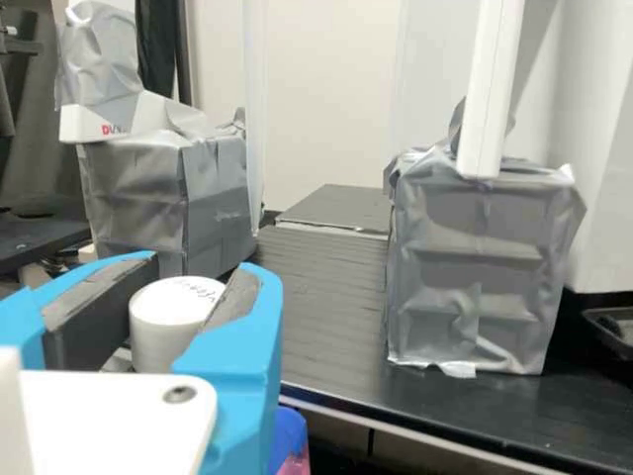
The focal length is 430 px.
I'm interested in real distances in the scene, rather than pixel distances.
The direct distance between the spot at pixel [497, 403] and the spot at pixel [286, 55] works out to 104.4 cm.
The actual distance between the spot at pixel [33, 272] and the spot at pixel [66, 151] is close to 95.0 cm.
From the viewpoint of this photo, the spot at pixel [66, 151] is 116.9 cm away.
Measured in 3D, the distance from the spot at pixel [463, 356] to the spot at pixel [388, 336] is 4.3 cm.
Of the two, the spot at pixel [33, 272] and the spot at pixel [388, 336], the one nearest the camera is the spot at pixel [388, 336].
